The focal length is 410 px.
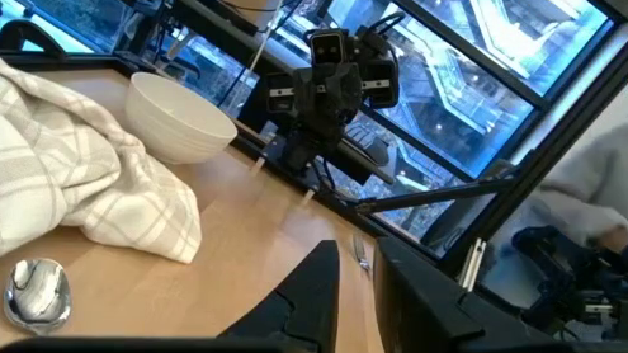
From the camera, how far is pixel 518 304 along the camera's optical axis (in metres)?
0.873

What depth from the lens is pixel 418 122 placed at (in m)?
3.435

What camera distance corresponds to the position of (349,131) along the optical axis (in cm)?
112.2

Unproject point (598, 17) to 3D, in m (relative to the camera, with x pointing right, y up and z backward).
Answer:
(2.142, 1.202, -3.119)

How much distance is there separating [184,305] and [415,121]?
3285mm

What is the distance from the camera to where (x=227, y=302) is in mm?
372

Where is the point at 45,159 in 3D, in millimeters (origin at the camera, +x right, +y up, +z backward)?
(-217, 14, -326)

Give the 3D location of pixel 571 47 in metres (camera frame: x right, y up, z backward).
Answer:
(1.991, 0.996, -3.195)

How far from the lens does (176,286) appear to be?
351mm

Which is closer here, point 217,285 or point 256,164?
point 217,285

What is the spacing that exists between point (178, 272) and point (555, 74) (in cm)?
364.5

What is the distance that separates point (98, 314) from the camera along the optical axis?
0.280m

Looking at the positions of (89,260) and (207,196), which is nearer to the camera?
(89,260)

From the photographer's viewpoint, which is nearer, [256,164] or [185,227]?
[185,227]

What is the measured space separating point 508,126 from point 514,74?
0.417 metres

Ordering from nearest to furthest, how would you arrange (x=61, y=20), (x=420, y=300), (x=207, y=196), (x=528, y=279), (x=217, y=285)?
(x=420, y=300) < (x=217, y=285) < (x=207, y=196) < (x=528, y=279) < (x=61, y=20)

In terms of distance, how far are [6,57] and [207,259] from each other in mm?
361

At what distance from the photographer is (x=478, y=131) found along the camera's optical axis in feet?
11.264

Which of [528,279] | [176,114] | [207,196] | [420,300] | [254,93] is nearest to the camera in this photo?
[420,300]

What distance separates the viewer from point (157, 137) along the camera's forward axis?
1.629ft

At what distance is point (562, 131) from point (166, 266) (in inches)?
26.69

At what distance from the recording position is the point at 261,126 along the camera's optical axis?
3.485 ft

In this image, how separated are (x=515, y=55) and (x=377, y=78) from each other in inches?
124.61
